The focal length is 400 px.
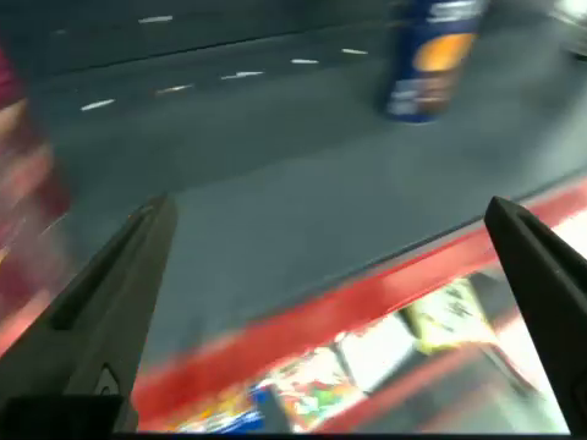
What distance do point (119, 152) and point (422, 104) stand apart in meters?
0.307

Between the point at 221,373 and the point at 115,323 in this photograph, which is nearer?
the point at 115,323

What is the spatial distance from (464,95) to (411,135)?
118 mm

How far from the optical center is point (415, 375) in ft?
2.162

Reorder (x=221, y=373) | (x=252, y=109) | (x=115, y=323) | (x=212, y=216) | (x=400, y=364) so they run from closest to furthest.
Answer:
(x=115, y=323)
(x=221, y=373)
(x=212, y=216)
(x=252, y=109)
(x=400, y=364)

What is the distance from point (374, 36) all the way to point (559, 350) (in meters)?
0.508

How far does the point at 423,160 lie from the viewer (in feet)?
1.268

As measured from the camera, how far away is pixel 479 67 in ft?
1.746

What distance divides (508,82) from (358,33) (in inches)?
7.87

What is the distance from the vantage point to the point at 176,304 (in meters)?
0.270

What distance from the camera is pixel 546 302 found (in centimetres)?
9.2

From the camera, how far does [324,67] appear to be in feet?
1.675

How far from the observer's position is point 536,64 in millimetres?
549

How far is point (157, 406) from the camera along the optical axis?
0.246 meters

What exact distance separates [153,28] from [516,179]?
1.235 feet

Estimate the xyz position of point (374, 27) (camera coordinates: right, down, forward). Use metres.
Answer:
(0.103, -0.243, 0.509)

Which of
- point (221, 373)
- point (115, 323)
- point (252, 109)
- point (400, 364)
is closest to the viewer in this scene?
point (115, 323)

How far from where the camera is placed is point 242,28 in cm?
44.0

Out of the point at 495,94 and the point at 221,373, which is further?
the point at 495,94

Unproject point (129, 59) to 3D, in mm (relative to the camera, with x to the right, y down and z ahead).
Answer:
(-164, -160, 407)

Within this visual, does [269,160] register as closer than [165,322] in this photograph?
No

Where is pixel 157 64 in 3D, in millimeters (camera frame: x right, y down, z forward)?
(-141, -161, 422)

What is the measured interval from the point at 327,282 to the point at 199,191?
0.140m
